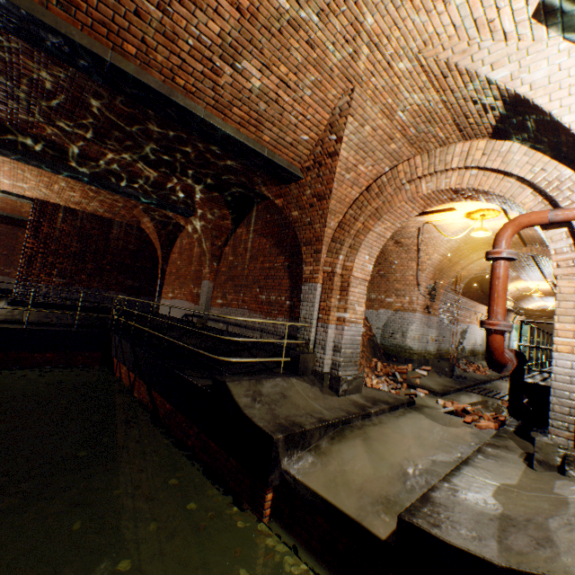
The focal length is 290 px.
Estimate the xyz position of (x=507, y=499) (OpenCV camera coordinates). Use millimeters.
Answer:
(2182, 2110, 2855)

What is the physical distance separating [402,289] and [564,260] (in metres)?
6.75

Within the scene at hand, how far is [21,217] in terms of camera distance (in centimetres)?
1399

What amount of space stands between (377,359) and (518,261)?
21.5 feet

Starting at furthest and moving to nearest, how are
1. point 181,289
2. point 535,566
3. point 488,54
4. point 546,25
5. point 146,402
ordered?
1. point 181,289
2. point 146,402
3. point 488,54
4. point 546,25
5. point 535,566

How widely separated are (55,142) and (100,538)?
9.42 metres

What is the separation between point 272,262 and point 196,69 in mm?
4790

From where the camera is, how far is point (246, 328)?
838cm

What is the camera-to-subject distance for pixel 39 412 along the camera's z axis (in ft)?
29.7

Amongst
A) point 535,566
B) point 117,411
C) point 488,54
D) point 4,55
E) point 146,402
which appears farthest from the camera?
point 117,411

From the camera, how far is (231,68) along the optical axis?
3.81 meters

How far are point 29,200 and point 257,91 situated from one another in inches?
433

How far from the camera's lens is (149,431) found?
674 cm

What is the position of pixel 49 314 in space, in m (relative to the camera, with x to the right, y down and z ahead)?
(-8.67, 1.00, 10.49)

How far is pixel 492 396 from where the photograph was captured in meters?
8.60

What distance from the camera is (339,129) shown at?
4.73 metres

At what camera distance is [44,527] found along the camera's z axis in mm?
7539

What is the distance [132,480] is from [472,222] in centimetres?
1084

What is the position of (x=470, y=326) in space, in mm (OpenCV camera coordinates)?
(9246, 1976, 14539)

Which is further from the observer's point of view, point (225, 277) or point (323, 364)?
point (225, 277)

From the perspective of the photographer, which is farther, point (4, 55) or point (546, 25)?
point (4, 55)

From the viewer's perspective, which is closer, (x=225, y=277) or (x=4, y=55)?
(x=4, y=55)

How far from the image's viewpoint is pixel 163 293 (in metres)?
13.5
